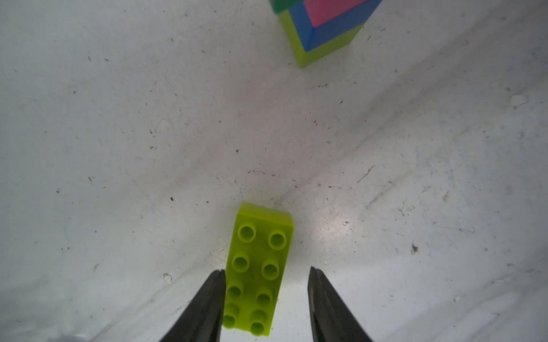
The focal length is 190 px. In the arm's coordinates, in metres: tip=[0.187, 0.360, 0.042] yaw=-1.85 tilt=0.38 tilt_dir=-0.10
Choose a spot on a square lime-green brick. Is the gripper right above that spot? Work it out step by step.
Square lime-green brick: at (263, 227)
Where the gripper would land: (268, 276)
Offset right in the image ≈ -0.002 m
Offset up in the image ≈ 0.023 m
Image right, in the arm's axes = (cos(yaw), sin(yaw)) = (cos(-1.85), sin(-1.85)) = (-0.276, -0.961)
Image up, in the arm's axes = (-sin(yaw), cos(yaw)) = (0.961, -0.276)
Move = offset right × image right + offset up × image up = -0.002 × (-0.276, -0.961) + 0.023 × (0.961, -0.276) = (0.023, -0.004) m
Target = tip + move = (0.187, 0.360) + (0.023, -0.004) = (0.210, 0.356) m
Distance to move = √(0.023² + (-0.004)²) = 0.023 m
Lined up (within 0.02 m)? 0.023 ≥ 0.02, so no
